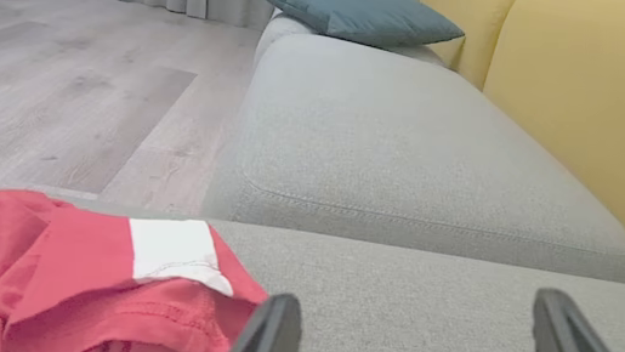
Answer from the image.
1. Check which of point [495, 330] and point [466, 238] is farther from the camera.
point [466, 238]
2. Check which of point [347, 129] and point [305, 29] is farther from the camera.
point [305, 29]
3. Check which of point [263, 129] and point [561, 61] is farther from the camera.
point [561, 61]
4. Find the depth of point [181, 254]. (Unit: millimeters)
~287 millimetres
